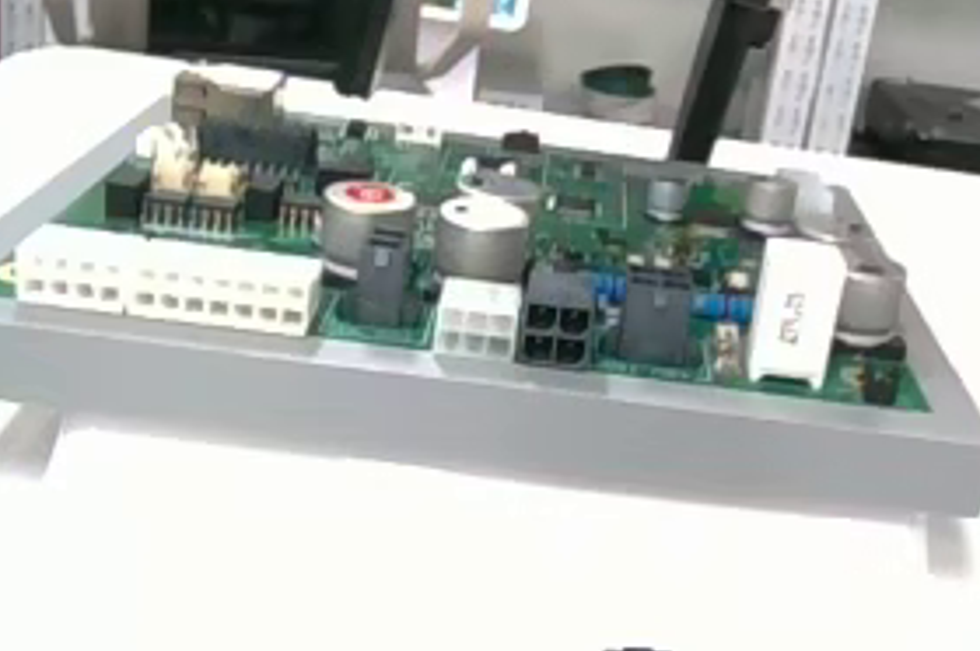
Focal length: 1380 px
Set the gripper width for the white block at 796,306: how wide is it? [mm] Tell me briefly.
The width of the white block at 796,306 is 14 mm.

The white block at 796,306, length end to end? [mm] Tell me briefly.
Judging from the image, the white block at 796,306 is about 25 mm long.

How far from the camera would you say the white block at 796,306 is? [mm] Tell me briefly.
In camera coordinates, the white block at 796,306 has a depth of 251 mm.

